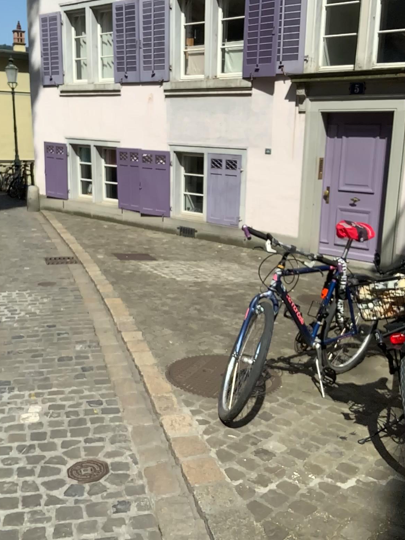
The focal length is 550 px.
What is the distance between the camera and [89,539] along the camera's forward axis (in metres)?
2.03

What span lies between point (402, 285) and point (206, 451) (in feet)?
3.90

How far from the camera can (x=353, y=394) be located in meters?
3.30

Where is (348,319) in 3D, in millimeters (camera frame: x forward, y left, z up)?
(3292, -873, -296)

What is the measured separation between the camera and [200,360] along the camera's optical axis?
12.2ft

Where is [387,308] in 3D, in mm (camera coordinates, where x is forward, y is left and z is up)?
(2479, -834, -176)

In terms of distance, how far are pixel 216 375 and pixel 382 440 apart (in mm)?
1087

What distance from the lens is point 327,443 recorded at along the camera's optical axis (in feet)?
8.87

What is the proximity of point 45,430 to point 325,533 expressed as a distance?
4.81 ft

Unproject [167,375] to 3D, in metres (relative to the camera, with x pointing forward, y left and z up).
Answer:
(3.46, 0.22, -0.66)

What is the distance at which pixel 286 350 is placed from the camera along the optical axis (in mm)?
3872

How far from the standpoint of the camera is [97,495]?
2284 millimetres

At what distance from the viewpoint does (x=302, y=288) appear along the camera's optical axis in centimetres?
314

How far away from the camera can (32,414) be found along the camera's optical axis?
2969 millimetres

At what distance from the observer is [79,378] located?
3478 millimetres
